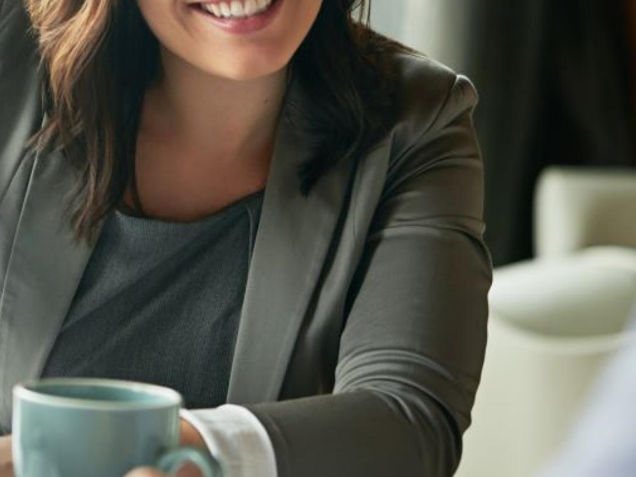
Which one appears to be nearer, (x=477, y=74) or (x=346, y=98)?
(x=346, y=98)

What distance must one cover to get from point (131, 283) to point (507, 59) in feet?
9.84

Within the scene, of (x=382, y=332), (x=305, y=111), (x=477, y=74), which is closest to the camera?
(x=382, y=332)

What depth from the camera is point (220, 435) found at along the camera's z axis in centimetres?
105

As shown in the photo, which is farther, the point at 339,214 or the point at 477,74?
the point at 477,74

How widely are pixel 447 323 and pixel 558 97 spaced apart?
334cm

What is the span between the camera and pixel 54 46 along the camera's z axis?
5.07 feet

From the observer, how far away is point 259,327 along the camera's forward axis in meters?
1.41

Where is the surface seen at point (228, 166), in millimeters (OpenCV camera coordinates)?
(-99, -79, 1580)

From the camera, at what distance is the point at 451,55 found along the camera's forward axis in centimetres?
414

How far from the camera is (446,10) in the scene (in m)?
4.10

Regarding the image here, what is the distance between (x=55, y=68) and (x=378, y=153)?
14.1 inches

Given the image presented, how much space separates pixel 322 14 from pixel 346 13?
29 mm

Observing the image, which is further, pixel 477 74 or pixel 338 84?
pixel 477 74

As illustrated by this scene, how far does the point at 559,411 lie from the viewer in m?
2.56

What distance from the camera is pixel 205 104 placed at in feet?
5.24

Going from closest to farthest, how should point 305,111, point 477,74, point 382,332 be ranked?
point 382,332, point 305,111, point 477,74

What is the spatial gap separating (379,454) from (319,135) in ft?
1.53

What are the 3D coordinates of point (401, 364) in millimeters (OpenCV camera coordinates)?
(74, 113, 1287)

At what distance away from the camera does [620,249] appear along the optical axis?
380 centimetres

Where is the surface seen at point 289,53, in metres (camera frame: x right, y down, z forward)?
(-0.03, -0.19, 1.51)

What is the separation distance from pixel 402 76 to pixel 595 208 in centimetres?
238

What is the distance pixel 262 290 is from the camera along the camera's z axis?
1425 mm
